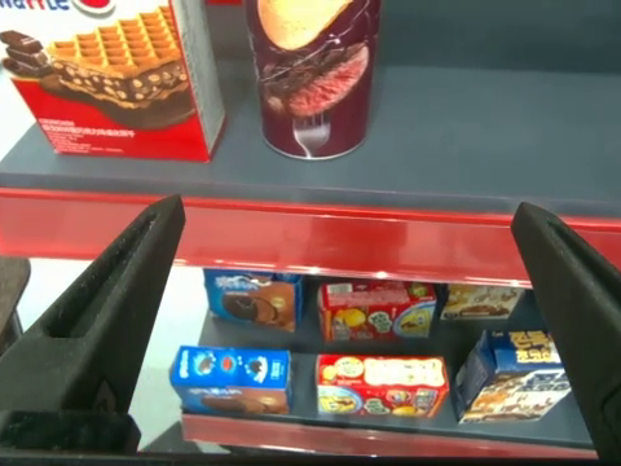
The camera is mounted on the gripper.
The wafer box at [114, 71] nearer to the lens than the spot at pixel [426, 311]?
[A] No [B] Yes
B
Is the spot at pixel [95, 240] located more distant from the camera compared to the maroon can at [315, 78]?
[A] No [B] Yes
B
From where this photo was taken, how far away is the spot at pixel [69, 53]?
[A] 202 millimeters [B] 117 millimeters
A
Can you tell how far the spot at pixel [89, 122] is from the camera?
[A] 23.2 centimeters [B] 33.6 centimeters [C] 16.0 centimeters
A
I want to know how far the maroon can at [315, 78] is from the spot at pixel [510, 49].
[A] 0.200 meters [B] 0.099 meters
A
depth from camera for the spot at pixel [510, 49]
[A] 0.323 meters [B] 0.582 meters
A
